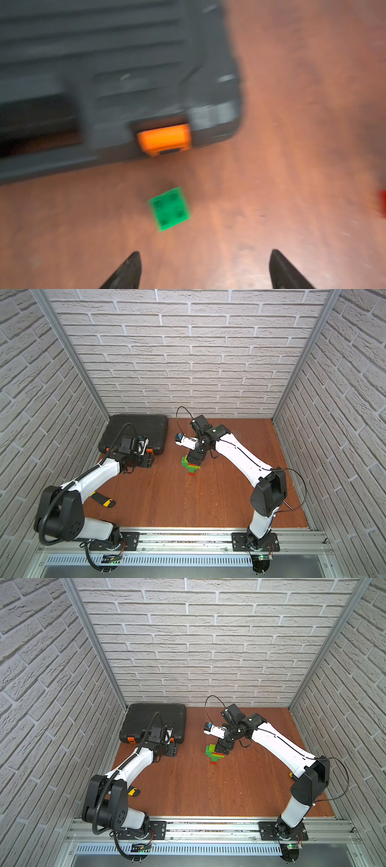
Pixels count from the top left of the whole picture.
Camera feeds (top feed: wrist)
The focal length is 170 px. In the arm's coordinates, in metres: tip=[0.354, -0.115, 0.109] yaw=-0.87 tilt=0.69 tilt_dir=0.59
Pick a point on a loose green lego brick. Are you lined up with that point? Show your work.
Loose green lego brick: pixel (169, 209)
Where the gripper would land if lowered vertically: (200, 227)
Gap right in the picture ≈ -0.031 m
Gap up in the picture ≈ 0.019 m
Picture right, in the arm's axes = (cos(yaw), sin(yaw)) = (cos(-0.87), sin(-0.87)) = (0.645, -0.764)
Picture up, in the arm's axes = (-sin(yaw), cos(yaw)) = (0.764, 0.645)
Move = gap right · picture right + gap up · picture up = -0.031 · (0.645, -0.764) + 0.019 · (0.764, 0.645) = (-0.005, 0.036) m
New position = tip + move = (0.354, -0.115) + (-0.005, 0.036) = (0.349, -0.079) m
Length of the move = √((-0.005)² + 0.036²) = 0.036 m
Lined up (within 0.02 m)? 0.036 ≥ 0.02, so no
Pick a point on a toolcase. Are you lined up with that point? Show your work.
Toolcase: pixel (98, 66)
Where the gripper would land if lowered vertically: (200, 227)
Gap right in the picture ≈ -0.079 m
Gap up in the picture ≈ 0.118 m
Picture right, in the arm's axes = (cos(yaw), sin(yaw)) = (cos(-0.87), sin(-0.87)) = (0.645, -0.764)
Picture up, in the arm's axes = (-sin(yaw), cos(yaw)) = (0.764, 0.645)
Move = gap right · picture right + gap up · picture up = -0.079 · (0.645, -0.764) + 0.118 · (0.764, 0.645) = (0.039, 0.136) m
New position = tip + move = (0.354, -0.115) + (0.039, 0.136) = (0.393, 0.021) m
Length of the move = √(0.039² + 0.136²) = 0.141 m
Lined up (within 0.02 m)? 0.141 ≥ 0.02, so no
